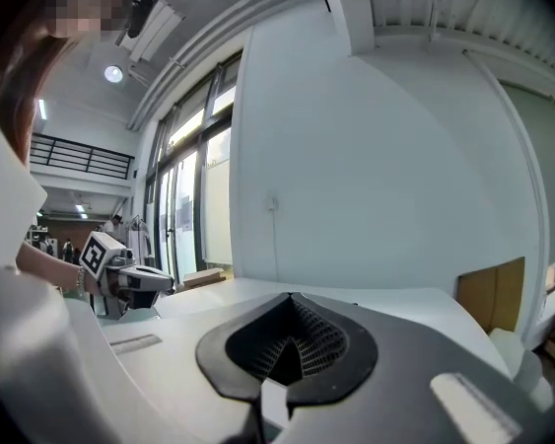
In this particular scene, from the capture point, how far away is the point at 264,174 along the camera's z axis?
1.046 m

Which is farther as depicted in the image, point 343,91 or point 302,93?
point 302,93

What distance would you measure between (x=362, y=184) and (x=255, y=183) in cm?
72.4

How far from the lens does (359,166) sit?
28.89 inches

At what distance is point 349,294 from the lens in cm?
56.3

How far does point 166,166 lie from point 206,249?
234.0 centimetres

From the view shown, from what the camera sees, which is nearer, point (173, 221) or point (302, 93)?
point (302, 93)

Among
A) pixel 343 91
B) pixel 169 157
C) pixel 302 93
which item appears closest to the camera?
pixel 343 91

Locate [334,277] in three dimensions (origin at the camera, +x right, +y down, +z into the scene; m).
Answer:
(0.319, 0.318, 0.776)

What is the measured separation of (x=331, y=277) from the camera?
785 mm

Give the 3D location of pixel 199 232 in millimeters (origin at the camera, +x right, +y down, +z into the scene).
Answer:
(-1068, 144, 1931)

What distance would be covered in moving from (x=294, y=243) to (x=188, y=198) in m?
2.005

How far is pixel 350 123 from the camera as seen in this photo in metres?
0.754

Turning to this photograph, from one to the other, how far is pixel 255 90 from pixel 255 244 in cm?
144.4

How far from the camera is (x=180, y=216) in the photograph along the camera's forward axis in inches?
88.76

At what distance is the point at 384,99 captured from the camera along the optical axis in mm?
633

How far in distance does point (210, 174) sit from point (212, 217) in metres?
0.627

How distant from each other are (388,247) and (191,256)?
2340 mm

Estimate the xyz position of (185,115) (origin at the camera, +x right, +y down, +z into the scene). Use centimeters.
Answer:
(-224.4, -250.7, 281.6)

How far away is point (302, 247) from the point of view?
886 mm

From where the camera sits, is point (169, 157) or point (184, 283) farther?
point (169, 157)

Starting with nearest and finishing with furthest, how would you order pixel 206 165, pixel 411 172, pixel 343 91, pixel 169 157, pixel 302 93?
pixel 411 172
pixel 343 91
pixel 302 93
pixel 206 165
pixel 169 157

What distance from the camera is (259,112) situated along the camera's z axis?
1.107 m
